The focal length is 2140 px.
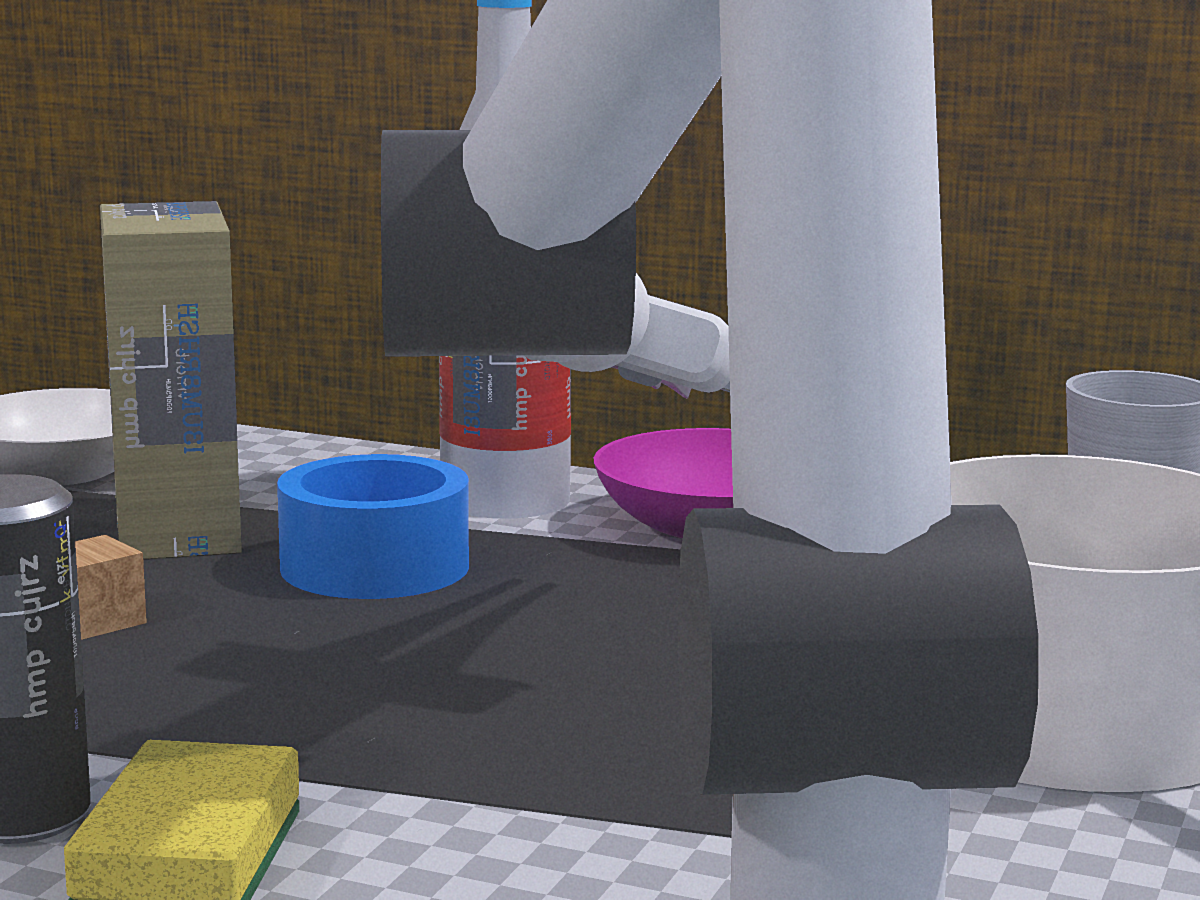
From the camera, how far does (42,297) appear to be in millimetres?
1803

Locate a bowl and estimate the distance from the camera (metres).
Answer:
(57, 424), 1.338 metres

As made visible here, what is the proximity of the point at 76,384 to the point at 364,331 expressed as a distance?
0.938 ft

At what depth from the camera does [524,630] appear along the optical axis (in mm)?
1043

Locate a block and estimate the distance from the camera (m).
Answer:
(109, 586), 1.029 m

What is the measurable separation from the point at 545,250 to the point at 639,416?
84.8 cm

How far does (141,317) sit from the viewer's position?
1.104 m

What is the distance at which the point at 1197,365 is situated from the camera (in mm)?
1451

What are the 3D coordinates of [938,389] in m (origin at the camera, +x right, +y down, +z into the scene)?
(0.100, -0.018, 0.630)

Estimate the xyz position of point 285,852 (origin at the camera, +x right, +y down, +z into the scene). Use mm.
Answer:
(-120, 153, 814)

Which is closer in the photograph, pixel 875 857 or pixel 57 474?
pixel 875 857

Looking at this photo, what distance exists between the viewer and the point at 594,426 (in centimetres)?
163.6

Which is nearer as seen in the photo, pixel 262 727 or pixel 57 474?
pixel 262 727

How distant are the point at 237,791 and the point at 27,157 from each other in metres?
1.095

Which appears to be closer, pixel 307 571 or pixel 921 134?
pixel 921 134

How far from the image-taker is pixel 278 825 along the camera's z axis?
81.2 cm

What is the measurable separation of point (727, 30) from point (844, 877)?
0.839 ft

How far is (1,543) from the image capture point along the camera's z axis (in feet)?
2.566

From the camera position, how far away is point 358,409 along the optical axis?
5.617 ft
